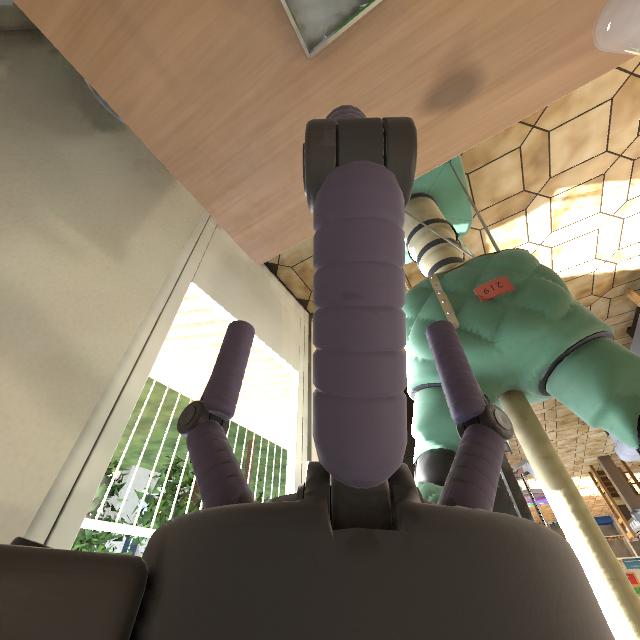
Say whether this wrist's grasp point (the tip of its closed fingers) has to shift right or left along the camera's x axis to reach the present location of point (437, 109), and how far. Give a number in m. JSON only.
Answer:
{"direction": "right", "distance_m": 0.144}

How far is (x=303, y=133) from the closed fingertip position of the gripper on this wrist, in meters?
0.359

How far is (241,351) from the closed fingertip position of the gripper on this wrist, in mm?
55

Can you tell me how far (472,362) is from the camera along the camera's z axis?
585 millimetres

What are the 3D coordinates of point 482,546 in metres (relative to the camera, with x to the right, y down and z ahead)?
(0.019, 0.027, 0.035)

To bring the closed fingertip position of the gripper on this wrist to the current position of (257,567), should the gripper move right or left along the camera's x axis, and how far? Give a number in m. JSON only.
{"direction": "left", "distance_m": 0.016}

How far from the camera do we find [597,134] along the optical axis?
120.3 cm

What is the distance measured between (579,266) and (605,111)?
82.9 centimetres

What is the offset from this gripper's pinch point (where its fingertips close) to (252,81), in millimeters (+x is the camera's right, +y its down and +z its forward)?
(-91, -274, 227)

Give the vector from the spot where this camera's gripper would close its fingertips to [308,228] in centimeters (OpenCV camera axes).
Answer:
(-2.9, -13.9, 36.9)

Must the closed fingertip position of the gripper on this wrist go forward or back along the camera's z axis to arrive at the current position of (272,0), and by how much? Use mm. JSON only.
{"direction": "forward", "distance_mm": 180}

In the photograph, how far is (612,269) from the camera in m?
1.705

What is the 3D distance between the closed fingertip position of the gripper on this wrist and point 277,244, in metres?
0.416

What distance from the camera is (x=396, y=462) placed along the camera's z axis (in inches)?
1.55

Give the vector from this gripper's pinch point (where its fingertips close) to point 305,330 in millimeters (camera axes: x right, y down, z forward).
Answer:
(-97, 80, 1643)

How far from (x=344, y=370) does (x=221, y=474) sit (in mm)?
76

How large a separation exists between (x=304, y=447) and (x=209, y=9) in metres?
1.335

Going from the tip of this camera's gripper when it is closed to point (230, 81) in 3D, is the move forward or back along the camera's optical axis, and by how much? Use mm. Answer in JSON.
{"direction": "forward", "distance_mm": 227}

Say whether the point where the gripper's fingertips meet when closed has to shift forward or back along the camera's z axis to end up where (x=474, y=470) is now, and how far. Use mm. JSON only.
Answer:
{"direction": "back", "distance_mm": 38}

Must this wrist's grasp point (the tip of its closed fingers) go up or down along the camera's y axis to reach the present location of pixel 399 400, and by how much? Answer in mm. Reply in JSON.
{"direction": "down", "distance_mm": 27}
